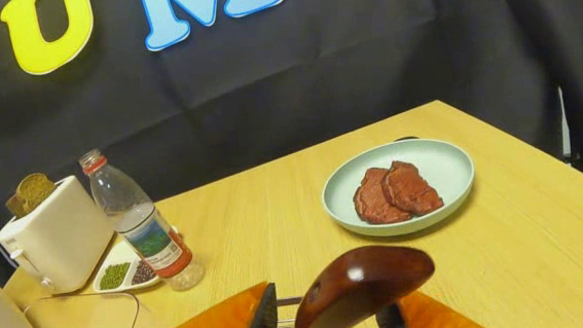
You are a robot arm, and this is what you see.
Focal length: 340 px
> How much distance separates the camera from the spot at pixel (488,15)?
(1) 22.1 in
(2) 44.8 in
1
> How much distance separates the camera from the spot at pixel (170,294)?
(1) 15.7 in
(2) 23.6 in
1
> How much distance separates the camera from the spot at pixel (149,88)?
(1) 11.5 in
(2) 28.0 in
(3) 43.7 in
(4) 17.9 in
2
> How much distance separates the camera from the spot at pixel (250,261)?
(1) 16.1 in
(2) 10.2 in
1
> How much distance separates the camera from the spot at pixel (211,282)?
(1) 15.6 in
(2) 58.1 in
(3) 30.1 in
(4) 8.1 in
1
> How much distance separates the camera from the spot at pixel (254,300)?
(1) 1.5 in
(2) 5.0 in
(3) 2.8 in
2
